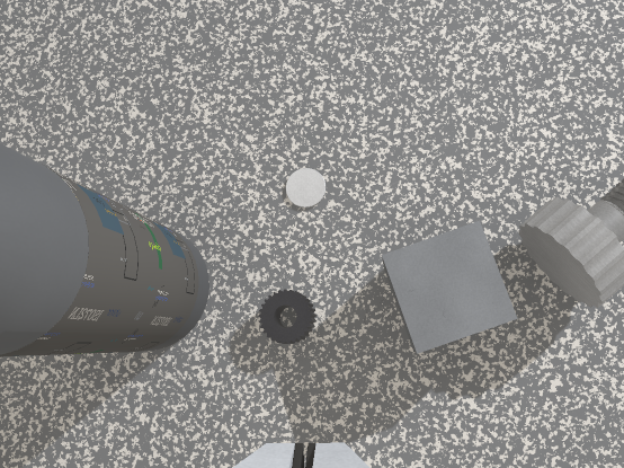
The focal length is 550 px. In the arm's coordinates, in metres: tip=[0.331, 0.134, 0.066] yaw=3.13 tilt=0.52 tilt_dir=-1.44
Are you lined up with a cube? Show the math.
Cube: at (447, 288)
Where the gripper would land: (353, 394)
Error right in the picture ≈ 0.041 m
Error up in the picture ≈ 0.046 m
Picture right, in the arm's axes = (cos(yaw), sin(yaw)) = (cos(3.13), sin(3.13)) = (-1.000, 0.012)
Picture up, in the arm's axes = (-sin(yaw), cos(yaw)) = (-0.012, -1.000)
Move = error right · picture right + error up · picture up = 0.041 · (-1.000, 0.012) + 0.046 · (-0.012, -1.000) = (-0.042, -0.046) m
New position = tip + move = (0.331, 0.134) + (-0.042, -0.046) = (0.289, 0.088) m
Distance to move = √((-0.042)² + (-0.046)²) = 0.062 m
Lined up (within 0.02 m)? 0.062 ≥ 0.02, so no
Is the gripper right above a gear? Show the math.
Gear: at (275, 312)
Where the gripper would land: (353, 394)
Error right in the picture ≈ -0.036 m
Error up in the picture ≈ 0.039 m
Picture right, in the arm's axes = (cos(yaw), sin(yaw)) = (cos(3.13), sin(3.13)) = (-1.000, 0.012)
Picture up, in the arm's axes = (-sin(yaw), cos(yaw)) = (-0.012, -1.000)
Move = error right · picture right + error up · picture up = -0.036 · (-1.000, 0.012) + 0.039 · (-0.012, -1.000) = (0.036, -0.039) m
New position = tip + move = (0.331, 0.134) + (0.036, -0.039) = (0.367, 0.095) m
Distance to move = √(0.036² + (-0.039)²) = 0.053 m
Lined up (within 0.02 m)? 0.053 ≥ 0.02, so no
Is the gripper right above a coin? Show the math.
Coin: at (305, 187)
Where the gripper would land: (353, 394)
Error right in the picture ≈ -0.024 m
Error up in the picture ≈ 0.102 m
Picture right, in the arm's axes = (cos(yaw), sin(yaw)) = (cos(3.13), sin(3.13)) = (-1.000, 0.012)
Picture up, in the arm's axes = (-sin(yaw), cos(yaw)) = (-0.012, -1.000)
Move = error right · picture right + error up · picture up = -0.024 · (-1.000, 0.012) + 0.102 · (-0.012, -1.000) = (0.023, -0.102) m
New position = tip + move = (0.331, 0.134) + (0.023, -0.102) = (0.354, 0.032) m
Distance to move = √(0.023² + (-0.102)²) = 0.105 m
Lined up (within 0.02 m)? 0.105 ≥ 0.02, so no
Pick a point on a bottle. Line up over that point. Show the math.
Bottle: at (61, 264)
Where the gripper would land: (353, 394)
Error right in the picture ≈ -0.073 m
Error up in the picture ≈ 0.046 m
Picture right, in the arm's axes = (cos(yaw), sin(yaw)) = (cos(3.13), sin(3.13)) = (-1.000, 0.012)
Picture up, in the arm's axes = (-sin(yaw), cos(yaw)) = (-0.012, -1.000)
Move = error right · picture right + error up · picture up = -0.073 · (-1.000, 0.012) + 0.046 · (-0.012, -1.000) = (0.072, -0.047) m
New position = tip + move = (0.331, 0.134) + (0.072, -0.047) = (0.403, 0.087) m
Distance to move = √(0.072² + (-0.047)²) = 0.086 m
Lined up before moving (within 0.02 m)? 0.086 ≥ 0.02, so no
